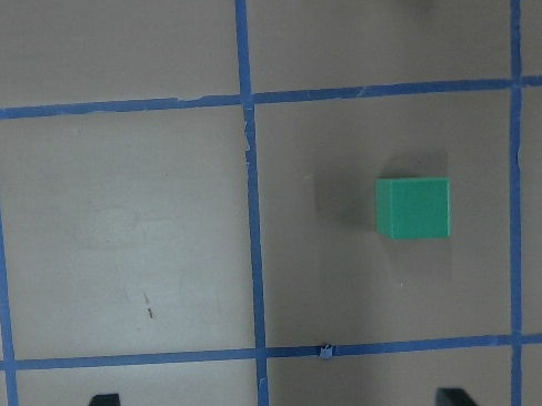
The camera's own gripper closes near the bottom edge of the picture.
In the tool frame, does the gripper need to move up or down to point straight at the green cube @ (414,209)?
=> up
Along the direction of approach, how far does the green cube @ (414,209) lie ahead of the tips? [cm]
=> 27.0 cm
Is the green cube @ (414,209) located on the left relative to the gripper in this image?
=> no
